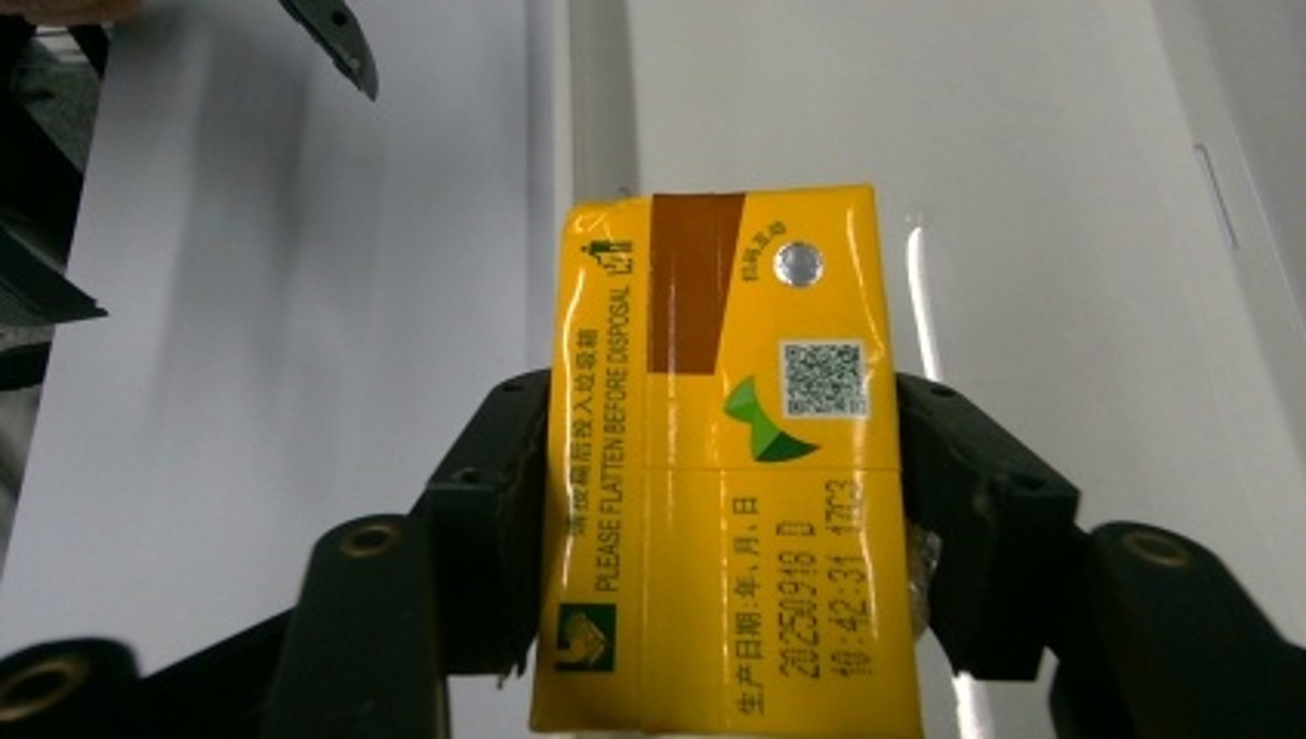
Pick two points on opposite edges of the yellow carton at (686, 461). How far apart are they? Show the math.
Physical size ≈ 3.5 cm
Opposite edges: (549, 461), (897, 461)
Size in the image = 897 - 549 = 348 px
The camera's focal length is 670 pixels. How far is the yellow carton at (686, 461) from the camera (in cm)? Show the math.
Distance from the camera = focal length * physical size / size in the image = 670 * 3.5 / 348 = 6.7 cm
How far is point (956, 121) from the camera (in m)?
0.214
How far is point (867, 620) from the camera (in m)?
0.061
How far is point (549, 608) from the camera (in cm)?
6.5
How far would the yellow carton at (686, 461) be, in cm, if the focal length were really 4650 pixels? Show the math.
Distance from the camera = focal length * physical size / size in the image = 4650 * 3.5 / 348 = 46.8 cm
